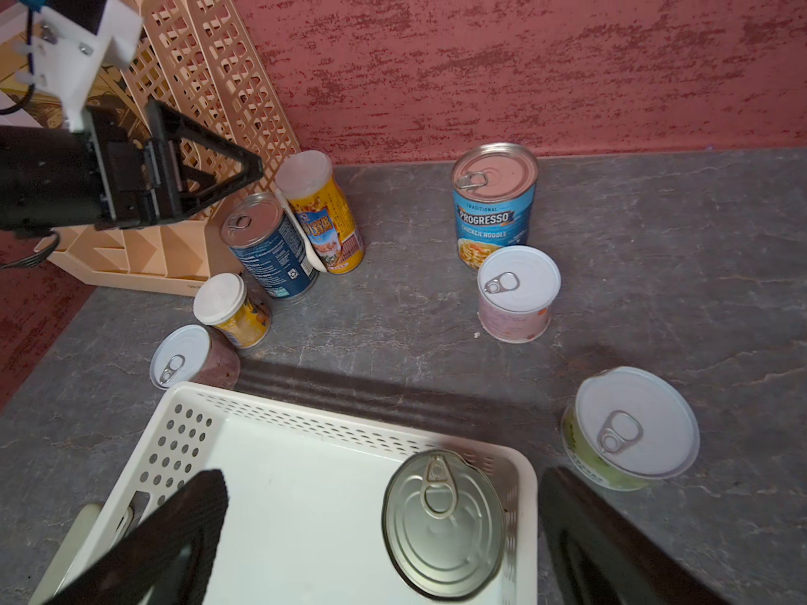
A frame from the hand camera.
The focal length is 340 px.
Measure the sideways offset of the shallow white perforated plastic basket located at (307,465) from the jaws. No need to be exact.
=> left: 73 mm
What is the projected distance from the fingertips to the shallow white perforated plastic basket along the approach direction? No need to be exact.
=> about 176 mm
In image terms, is the pink can located at (519,276) left of the end effector?
=> no
How much farther forward along the gripper's pointing direction is the pink can located at (519,276) than the fingertips? No need to be exact.
=> about 247 mm
